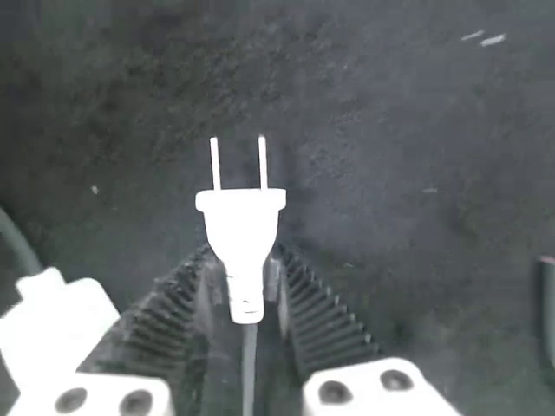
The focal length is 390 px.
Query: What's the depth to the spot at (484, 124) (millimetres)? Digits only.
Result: 128
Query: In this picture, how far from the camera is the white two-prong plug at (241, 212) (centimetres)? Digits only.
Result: 11.0
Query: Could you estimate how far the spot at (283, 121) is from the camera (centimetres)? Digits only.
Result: 12.3
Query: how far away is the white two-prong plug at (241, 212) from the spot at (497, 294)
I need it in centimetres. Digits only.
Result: 10.2
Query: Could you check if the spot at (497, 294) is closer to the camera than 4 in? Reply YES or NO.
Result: NO
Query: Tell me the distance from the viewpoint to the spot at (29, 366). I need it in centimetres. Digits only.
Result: 11.9
